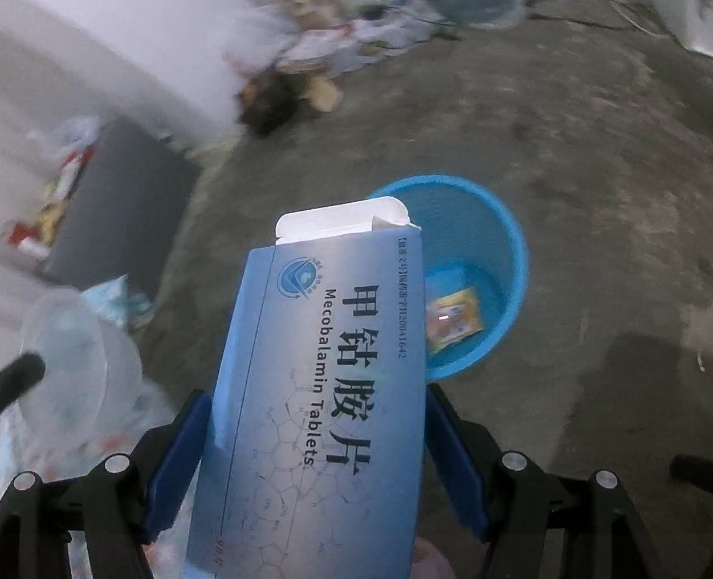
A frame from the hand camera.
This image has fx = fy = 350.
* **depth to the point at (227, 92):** 103 cm.
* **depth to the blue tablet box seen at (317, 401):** 10 cm.
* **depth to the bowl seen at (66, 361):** 14 cm.
